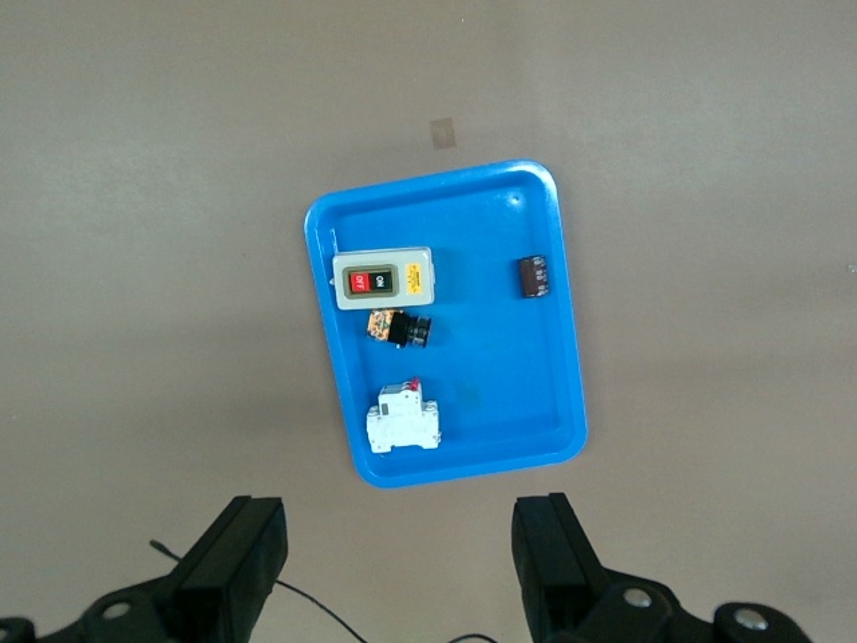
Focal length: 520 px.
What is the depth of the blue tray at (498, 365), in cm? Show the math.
Physical size ≈ 32.9 cm
Edge pixels: (425, 177), (474, 475)
Apparent size = √((474 − 425)² + (475 − 177)²) = 302 px
Depth = focal length × physical size ÷ apparent size = 520 × 32.9 ÷ 302 = 56.6 cm
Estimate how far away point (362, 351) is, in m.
0.59
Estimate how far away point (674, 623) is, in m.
0.12
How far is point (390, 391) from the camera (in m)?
0.57
